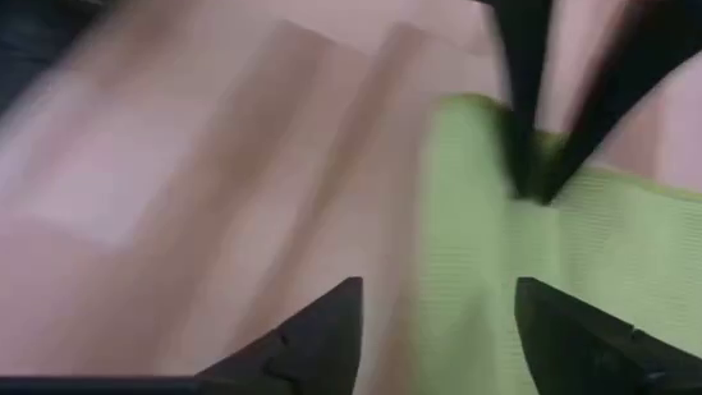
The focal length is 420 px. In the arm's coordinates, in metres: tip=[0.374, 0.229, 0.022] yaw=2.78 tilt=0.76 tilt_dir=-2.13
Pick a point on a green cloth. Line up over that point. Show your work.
Green cloth: pixel (678, 258)
Spot straight below the gripper: (414, 314)
Gap right in the picture: about 0.112 m
Gap up in the picture: about 0.026 m
Picture right, in the arm's axes = (cos(yaw), sin(yaw)) = (cos(2.78), sin(2.78)) = (-0.935, 0.354)
Picture up, in the arm's axes = (-sin(yaw), cos(yaw)) = (-0.354, -0.935)
Move = gap right * picture right + gap up * picture up = 0.112 * (-0.935, 0.354) + 0.026 * (-0.354, -0.935) = (-0.114, 0.015) m
Target = tip + move = (0.374, 0.229) + (-0.114, 0.015) = (0.260, 0.244) m
Length of the move = sqrt((-0.114)^2 + 0.015^2) = 0.115 m
Lined up to begin with (within 0.02 m)? 0.115 >= 0.02, so no
